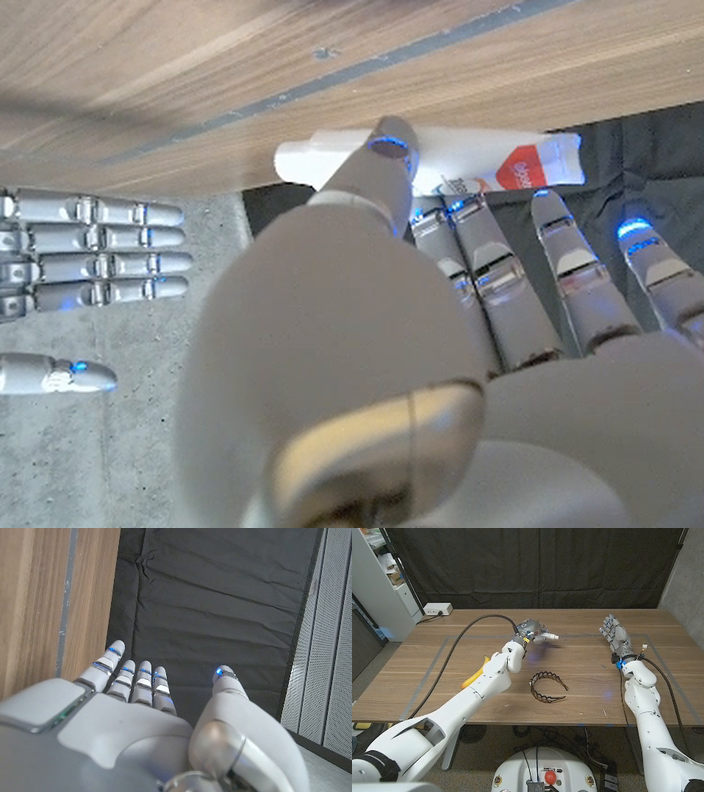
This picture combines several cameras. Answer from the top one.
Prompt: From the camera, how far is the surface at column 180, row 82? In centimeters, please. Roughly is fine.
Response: Maybe 32 cm.

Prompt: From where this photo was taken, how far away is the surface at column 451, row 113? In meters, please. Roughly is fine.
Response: Its depth is about 0.38 m.

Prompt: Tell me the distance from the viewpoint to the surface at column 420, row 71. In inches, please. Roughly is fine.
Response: About 11 in from the camera.

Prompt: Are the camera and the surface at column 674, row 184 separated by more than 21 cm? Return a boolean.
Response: true

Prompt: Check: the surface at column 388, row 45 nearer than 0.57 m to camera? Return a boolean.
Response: true

